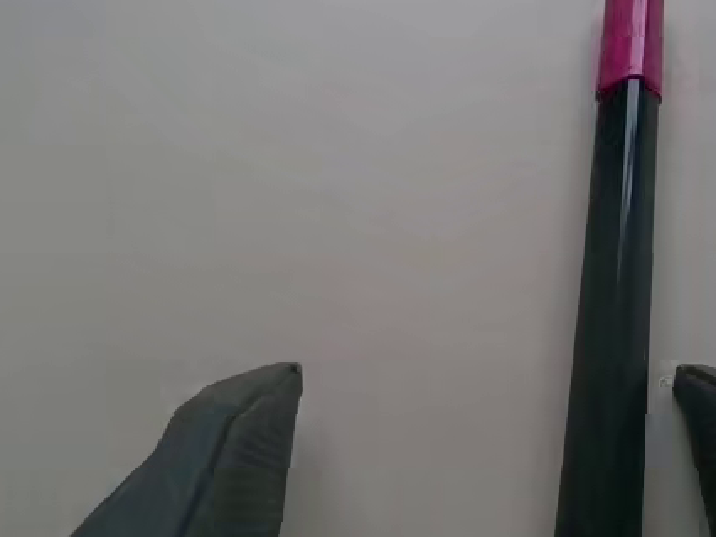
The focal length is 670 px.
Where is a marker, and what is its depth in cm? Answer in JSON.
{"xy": [615, 315], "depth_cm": 9.9}
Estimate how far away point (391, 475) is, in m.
0.103
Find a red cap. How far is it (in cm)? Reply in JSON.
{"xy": [632, 24], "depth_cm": 11.5}
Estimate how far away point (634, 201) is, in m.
0.106
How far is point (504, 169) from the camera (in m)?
0.119
